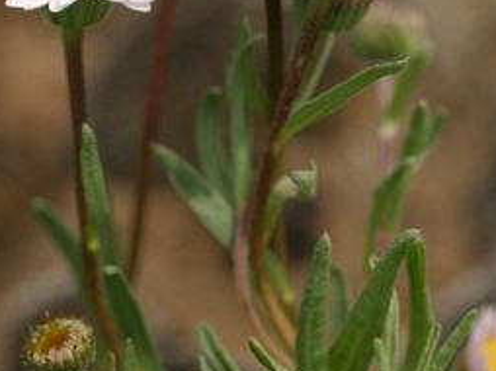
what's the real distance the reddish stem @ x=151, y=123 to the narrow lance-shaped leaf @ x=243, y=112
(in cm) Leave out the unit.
1.6
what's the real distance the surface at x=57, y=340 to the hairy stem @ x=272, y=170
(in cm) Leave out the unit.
3.2
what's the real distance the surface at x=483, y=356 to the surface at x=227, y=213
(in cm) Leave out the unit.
6.1
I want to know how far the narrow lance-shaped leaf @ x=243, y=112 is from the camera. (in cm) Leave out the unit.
26.2
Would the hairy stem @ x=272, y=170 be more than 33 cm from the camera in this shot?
no
